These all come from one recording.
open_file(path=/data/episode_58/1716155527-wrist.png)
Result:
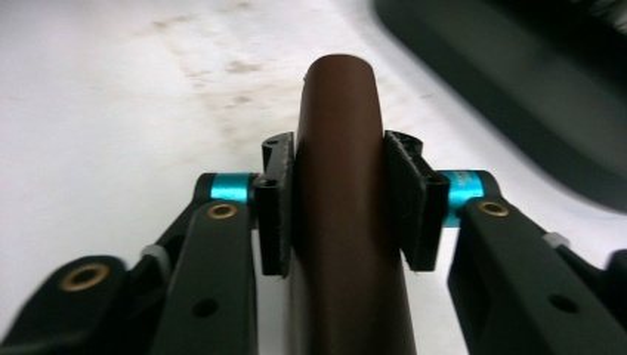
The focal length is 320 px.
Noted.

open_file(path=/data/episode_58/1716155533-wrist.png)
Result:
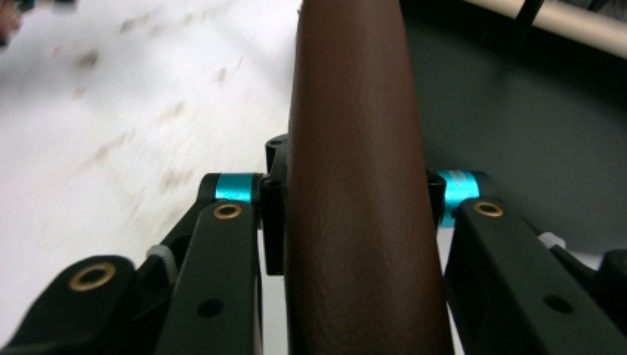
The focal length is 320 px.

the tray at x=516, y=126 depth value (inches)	8.6
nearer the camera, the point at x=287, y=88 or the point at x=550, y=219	point at x=550, y=219
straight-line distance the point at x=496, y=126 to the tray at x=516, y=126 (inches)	0.5
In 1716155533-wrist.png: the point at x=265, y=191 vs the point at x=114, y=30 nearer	point at x=265, y=191
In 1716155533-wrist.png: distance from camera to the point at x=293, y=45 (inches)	11.9
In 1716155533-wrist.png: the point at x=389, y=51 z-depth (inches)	3.4
